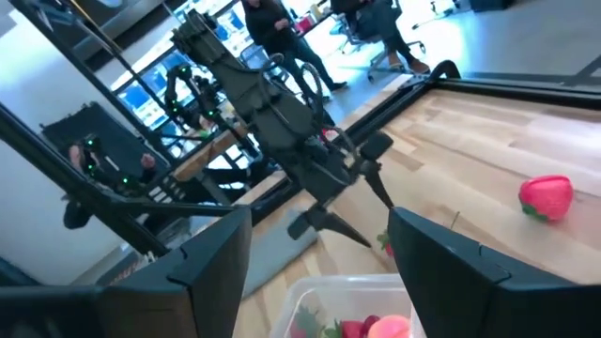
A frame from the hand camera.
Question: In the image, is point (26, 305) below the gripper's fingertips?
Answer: yes

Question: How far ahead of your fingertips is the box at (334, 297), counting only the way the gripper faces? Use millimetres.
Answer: 192

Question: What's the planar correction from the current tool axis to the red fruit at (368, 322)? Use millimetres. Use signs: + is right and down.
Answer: [+68, +227]

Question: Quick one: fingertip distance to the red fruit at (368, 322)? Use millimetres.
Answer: 288

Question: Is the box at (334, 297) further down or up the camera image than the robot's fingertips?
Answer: down

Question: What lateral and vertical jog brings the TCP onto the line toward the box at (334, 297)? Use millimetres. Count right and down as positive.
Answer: [+32, +218]

